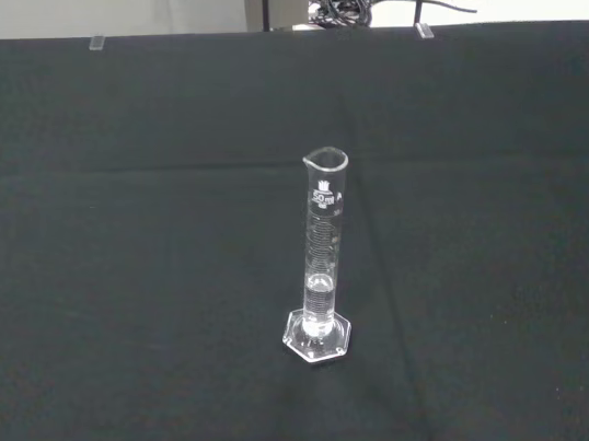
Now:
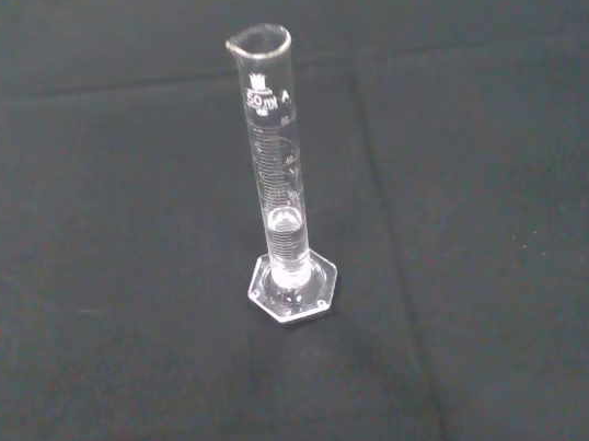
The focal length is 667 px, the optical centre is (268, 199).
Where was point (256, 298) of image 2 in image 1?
[289, 343]
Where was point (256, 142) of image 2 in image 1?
[313, 225]
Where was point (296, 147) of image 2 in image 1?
[338, 231]
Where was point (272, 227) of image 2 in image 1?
[311, 287]
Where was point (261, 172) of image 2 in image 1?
[311, 246]
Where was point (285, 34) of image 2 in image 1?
[344, 156]
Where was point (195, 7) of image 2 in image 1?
[230, 106]
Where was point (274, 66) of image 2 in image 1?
[335, 177]
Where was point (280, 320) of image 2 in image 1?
[309, 360]
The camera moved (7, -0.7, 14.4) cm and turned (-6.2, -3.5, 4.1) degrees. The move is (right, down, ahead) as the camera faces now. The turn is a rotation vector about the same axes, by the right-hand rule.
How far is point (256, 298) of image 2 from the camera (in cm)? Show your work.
In image 1: (289, 343)
Lens distortion: small
With the camera's turn undone = (289, 343) rotated by (6.2, 3.5, -4.1) degrees = (337, 266)
Parallax in x = 337 - 256 = 81 px
Pixels from centre = 337 - 268 = 69 px
Depth = (focal length × move right - pixels from centre × move ahead) / parallax = (667 × 7 - 69 × 14.4) / 81 = (4669 - 993.6) / 81 = 3675.4 / 81 = 45.4 cm
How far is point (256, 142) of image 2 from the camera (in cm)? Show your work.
In image 1: (313, 225)
Lens distortion: small
With the camera's turn undone = (313, 225) rotated by (6.2, 3.5, -4.1) degrees = (353, 148)
Parallax in x = 353 - 256 = 97 px
Pixels from centre = 353 - 268 = 85 px
Depth = (focal length × move right - pixels from centre × move ahead) / parallax = (667 × 7 - 85 × 14.4) / 97 = (4669 - 1224) / 97 = 3445 / 97 = 35.5 cm
